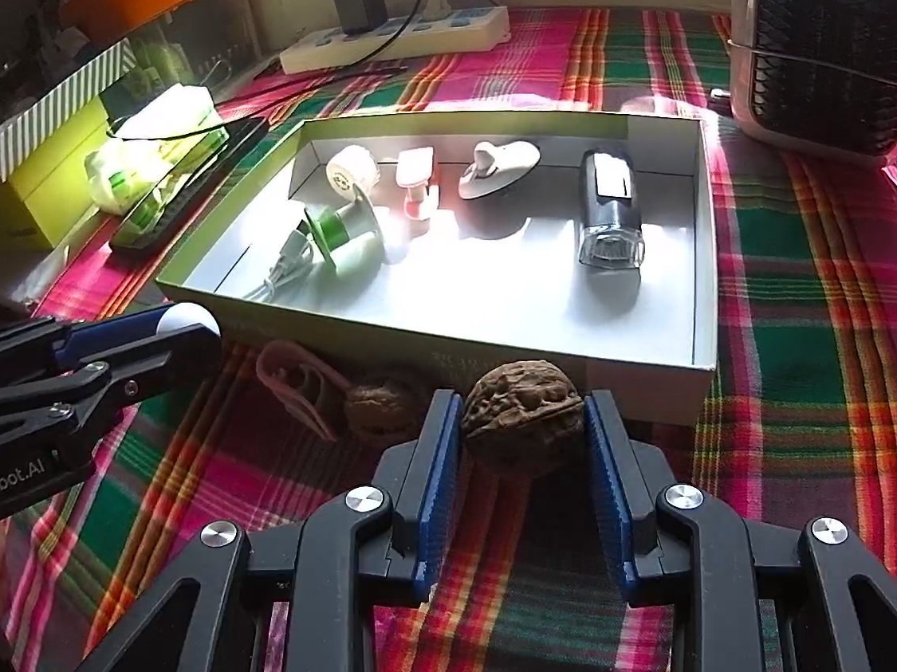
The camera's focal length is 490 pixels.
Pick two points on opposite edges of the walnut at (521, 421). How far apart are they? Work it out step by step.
True size: about 2.8 cm
Opposite edges: (518, 362), (525, 477)
Size in pixels = sqrt((525 - 518)^2 + (477 - 362)^2) = 115 px
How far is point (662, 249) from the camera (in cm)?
21.3
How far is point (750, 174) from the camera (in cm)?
24.8
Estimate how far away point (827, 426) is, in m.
0.14
